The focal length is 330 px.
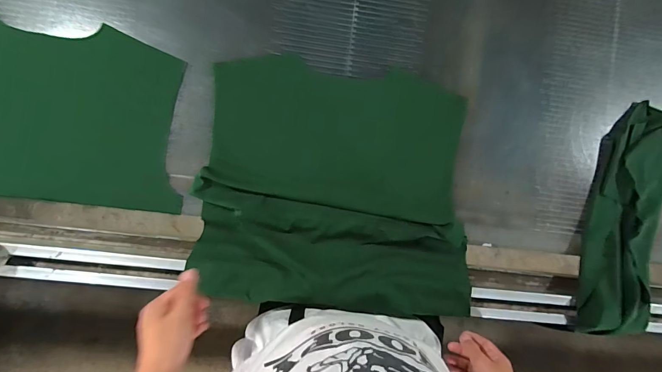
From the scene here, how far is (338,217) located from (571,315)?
45.6 cm

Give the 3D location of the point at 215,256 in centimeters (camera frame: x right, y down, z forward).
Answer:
(-19.5, 11.9, 56.3)

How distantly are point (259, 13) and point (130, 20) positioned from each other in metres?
0.224

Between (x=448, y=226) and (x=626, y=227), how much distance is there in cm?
35.3

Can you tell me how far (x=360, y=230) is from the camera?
58.1cm

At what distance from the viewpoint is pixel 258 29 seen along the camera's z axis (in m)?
0.587

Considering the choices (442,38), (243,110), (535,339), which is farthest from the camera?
(535,339)

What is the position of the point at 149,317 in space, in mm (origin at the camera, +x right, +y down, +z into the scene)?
(-242, 175, 445)

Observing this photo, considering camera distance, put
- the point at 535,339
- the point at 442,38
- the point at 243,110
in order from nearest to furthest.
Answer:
the point at 243,110 → the point at 442,38 → the point at 535,339

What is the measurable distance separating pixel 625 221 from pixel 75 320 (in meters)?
1.866

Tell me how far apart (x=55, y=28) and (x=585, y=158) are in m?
0.983

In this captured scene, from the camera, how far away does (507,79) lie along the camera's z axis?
0.625 meters

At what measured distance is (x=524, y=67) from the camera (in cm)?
62.8

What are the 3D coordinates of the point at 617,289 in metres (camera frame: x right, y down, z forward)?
(0.511, 0.184, 0.591)

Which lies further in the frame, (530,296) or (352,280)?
(530,296)

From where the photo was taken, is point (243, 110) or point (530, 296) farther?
point (530, 296)

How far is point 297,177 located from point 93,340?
4.876ft

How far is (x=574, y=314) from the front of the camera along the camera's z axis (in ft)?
1.952

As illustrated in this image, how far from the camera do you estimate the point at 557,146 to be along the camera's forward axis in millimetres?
635

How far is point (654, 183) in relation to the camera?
2.047 ft

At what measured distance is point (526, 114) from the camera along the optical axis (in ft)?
2.032

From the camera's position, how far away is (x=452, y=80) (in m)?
0.610

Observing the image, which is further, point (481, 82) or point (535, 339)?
point (535, 339)
